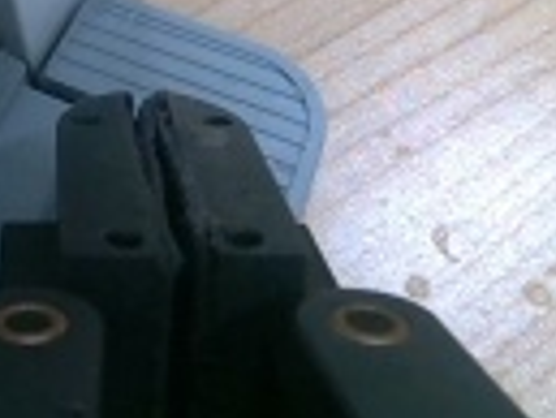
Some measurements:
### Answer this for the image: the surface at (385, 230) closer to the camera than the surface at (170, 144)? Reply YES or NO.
NO

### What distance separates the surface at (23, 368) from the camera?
2.5 in

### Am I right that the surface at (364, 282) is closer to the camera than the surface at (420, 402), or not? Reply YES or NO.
NO

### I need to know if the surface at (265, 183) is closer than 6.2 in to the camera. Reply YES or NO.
YES

